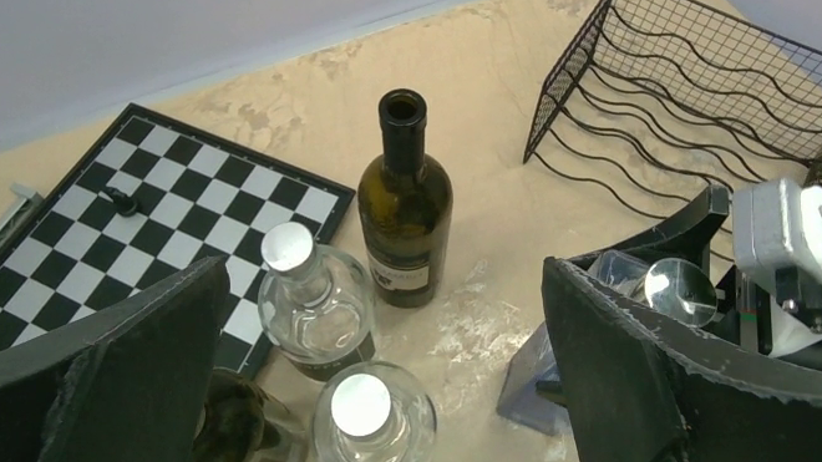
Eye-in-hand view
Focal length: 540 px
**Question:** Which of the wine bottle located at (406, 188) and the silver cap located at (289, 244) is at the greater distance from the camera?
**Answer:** The wine bottle.

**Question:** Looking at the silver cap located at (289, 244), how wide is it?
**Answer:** ~3.2 cm.

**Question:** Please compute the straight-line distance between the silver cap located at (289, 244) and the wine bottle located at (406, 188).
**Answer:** ~9.4 cm.

